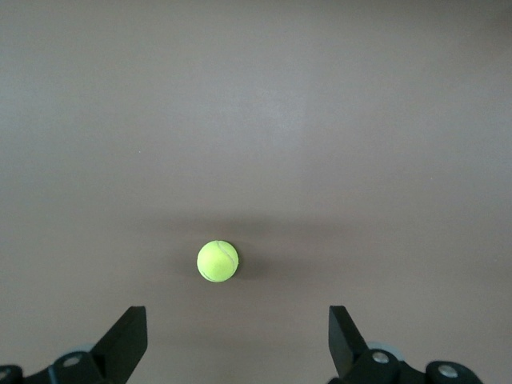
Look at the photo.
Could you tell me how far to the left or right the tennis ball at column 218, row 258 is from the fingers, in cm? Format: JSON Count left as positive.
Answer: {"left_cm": 5.6}
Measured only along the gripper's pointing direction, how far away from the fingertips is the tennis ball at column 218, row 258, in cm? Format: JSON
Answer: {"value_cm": 33.3}
